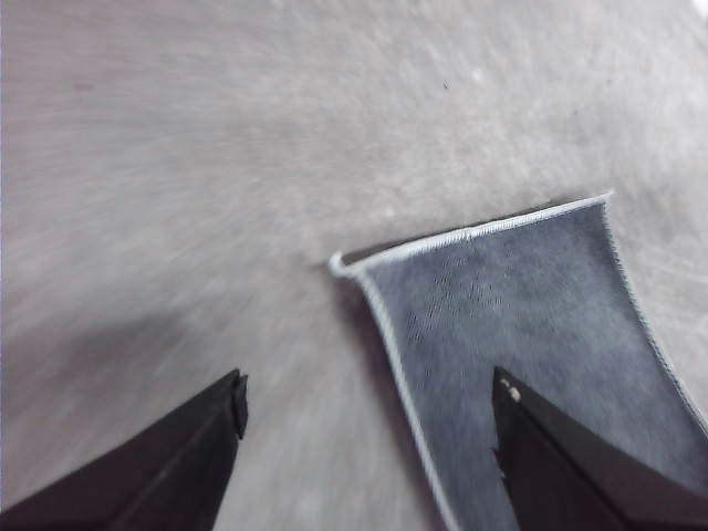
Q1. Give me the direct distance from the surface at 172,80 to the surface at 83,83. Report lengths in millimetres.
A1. 39 millimeters

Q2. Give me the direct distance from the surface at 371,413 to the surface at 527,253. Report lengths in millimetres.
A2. 162 millimeters

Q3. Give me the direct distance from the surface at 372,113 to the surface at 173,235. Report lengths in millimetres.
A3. 148 millimeters

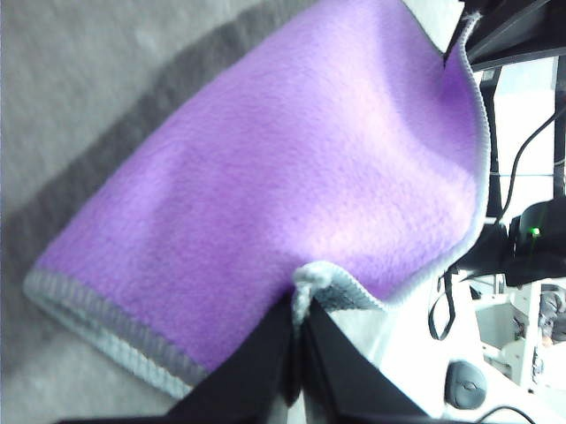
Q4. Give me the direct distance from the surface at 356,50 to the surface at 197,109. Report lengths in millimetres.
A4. 78 millimeters

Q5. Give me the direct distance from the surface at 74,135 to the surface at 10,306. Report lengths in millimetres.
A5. 52 millimeters

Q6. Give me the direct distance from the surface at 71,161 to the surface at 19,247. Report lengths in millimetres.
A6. 29 millimeters

